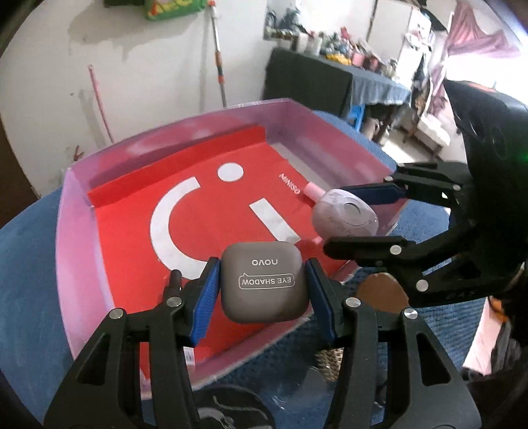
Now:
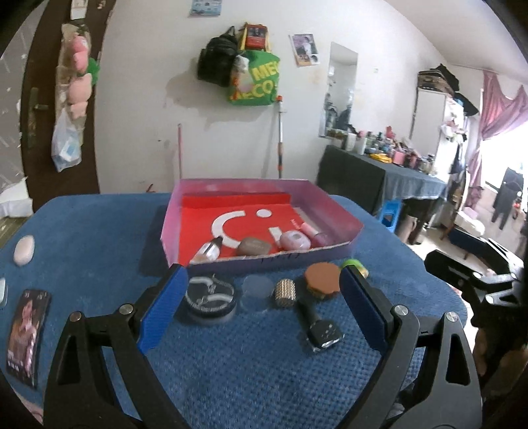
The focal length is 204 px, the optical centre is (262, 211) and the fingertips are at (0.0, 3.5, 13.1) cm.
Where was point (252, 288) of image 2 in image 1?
[296, 393]
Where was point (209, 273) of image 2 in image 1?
[205, 397]
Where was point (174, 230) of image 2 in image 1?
[87, 276]
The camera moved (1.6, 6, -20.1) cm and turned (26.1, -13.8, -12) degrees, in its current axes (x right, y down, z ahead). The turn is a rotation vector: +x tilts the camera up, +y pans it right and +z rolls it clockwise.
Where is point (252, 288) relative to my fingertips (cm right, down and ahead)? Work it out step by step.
In image 1: (296, 393)
Lens distortion: too large to triangulate
Depth: about 22.3 cm
Right of the camera: about -1.1 cm
Down from the camera: about 8.9 cm
Offset = (right, down, depth) - fingertips = (-1.1, 8.9, 22.3) - (0.0, 3.5, 13.1) = (-1.1, 5.4, 9.2) cm
Would the fingertips close on that exact spot? no
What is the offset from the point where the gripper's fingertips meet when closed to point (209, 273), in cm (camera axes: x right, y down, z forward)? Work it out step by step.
In image 1: (205, 397)
Lens distortion: too large to triangulate
Depth: about 23.8 cm
Right of the camera: about -6.6 cm
Down from the camera: about 7.7 cm
Offset = (right, down, depth) - fingertips = (-6.6, 7.7, 23.8) - (0.0, 3.5, 13.1) = (-6.6, 4.2, 10.7) cm
Would the fingertips close on that exact spot? no
